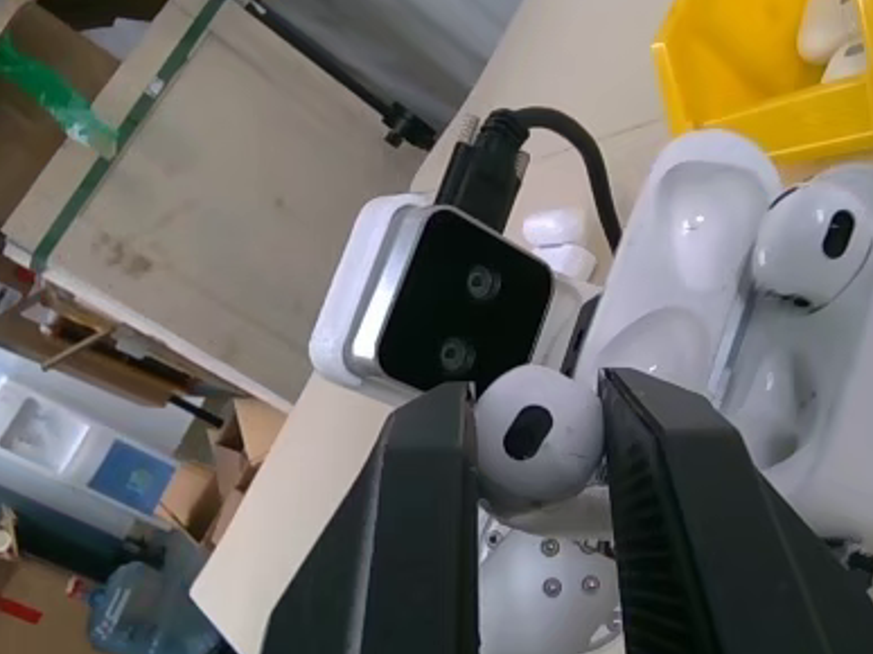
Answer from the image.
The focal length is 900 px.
> Exceeds 3 centimeters in width: the earbud seen at column 813, row 240?
No.
> Tell me the distance from the viewpoint to the earbud seen at column 813, row 240. Roughly is fine.
About 12 centimeters.
